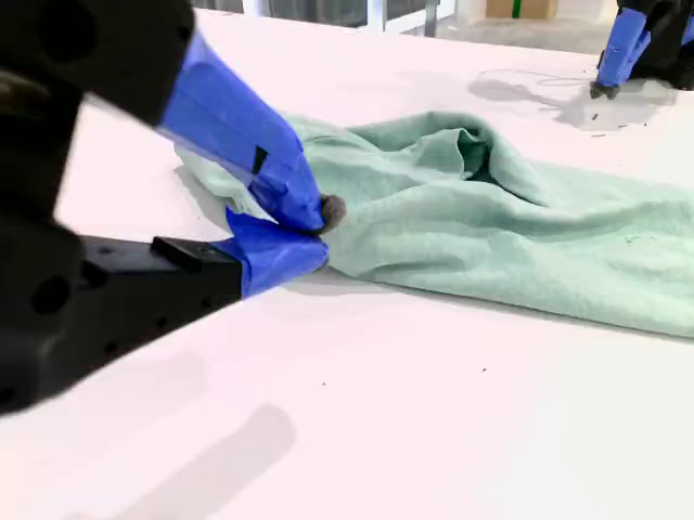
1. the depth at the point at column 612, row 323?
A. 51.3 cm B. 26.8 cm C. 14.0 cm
C. 14.0 cm
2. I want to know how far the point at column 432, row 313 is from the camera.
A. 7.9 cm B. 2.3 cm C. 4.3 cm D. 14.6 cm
D. 14.6 cm
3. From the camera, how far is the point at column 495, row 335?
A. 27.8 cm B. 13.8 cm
B. 13.8 cm
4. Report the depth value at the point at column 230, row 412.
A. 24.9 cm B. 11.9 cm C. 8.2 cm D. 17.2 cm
B. 11.9 cm
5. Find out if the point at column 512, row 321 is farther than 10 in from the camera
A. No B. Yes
A. No
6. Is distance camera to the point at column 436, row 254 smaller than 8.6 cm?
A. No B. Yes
A. No
